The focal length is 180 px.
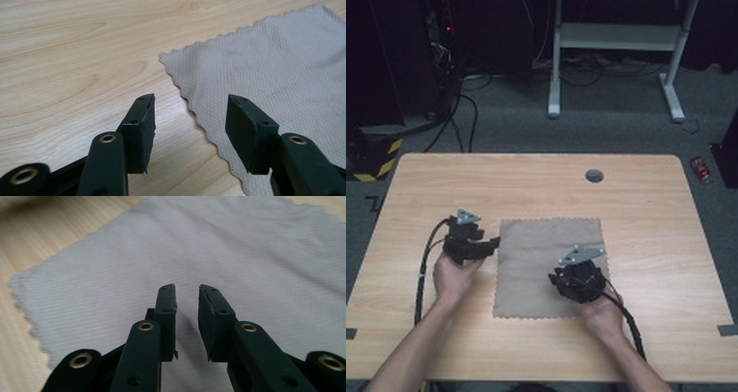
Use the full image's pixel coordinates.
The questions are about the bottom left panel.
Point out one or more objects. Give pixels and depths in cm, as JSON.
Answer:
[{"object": "cloth", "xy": [252, 253], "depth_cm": 15.2}]

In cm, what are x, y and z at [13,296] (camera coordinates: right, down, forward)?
(-12.7, 0.2, 14.0)

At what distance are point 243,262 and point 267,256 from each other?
0.075ft

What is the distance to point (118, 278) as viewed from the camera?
5.66 inches

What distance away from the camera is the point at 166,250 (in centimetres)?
15.7

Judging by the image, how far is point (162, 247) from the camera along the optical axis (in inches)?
6.23

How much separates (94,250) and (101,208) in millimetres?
59

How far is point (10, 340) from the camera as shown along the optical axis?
12.3 cm

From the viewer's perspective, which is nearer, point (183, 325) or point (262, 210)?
point (183, 325)

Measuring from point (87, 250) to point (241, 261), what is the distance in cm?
13.6

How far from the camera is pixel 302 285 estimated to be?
0.135 m

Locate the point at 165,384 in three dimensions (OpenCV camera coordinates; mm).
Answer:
(-4, 54, 106)

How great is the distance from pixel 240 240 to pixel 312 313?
80 mm

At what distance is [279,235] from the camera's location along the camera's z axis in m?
0.160

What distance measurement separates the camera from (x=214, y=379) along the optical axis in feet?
0.349

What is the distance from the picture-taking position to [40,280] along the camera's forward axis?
146 mm

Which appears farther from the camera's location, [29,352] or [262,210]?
[262,210]
